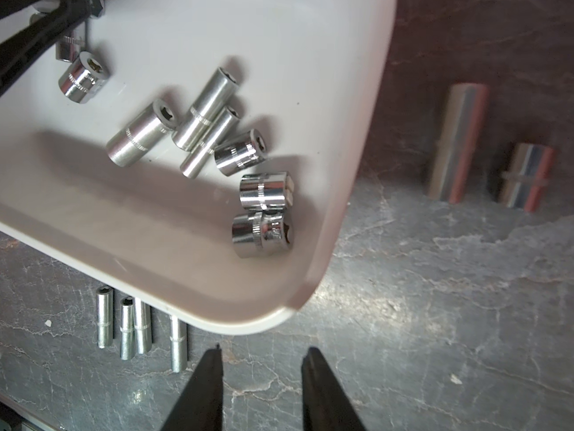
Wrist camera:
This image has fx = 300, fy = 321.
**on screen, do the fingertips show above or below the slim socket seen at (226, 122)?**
below

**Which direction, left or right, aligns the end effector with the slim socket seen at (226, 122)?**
left

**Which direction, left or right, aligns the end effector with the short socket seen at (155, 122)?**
left

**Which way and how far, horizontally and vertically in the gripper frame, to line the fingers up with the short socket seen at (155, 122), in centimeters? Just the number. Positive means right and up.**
(-6.5, 4.5)

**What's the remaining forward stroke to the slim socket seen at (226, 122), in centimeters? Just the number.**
11.0

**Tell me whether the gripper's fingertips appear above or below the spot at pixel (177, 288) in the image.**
below

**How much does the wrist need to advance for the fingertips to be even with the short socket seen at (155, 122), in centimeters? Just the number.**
12.1

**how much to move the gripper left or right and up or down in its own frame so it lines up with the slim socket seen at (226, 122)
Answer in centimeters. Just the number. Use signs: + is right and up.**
(-2.0, 4.8)

